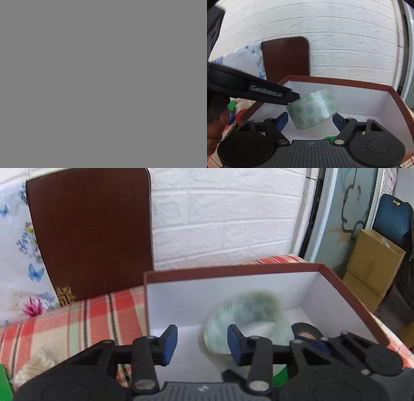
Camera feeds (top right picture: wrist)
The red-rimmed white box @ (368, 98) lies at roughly 0.232 metres from the camera.
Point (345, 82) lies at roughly 0.227 metres from the camera.
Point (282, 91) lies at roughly 0.094 metres from the camera.
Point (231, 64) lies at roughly 0.373 metres from the camera.
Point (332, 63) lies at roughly 0.397 metres from the camera.
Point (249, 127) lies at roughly 0.071 metres from the camera.
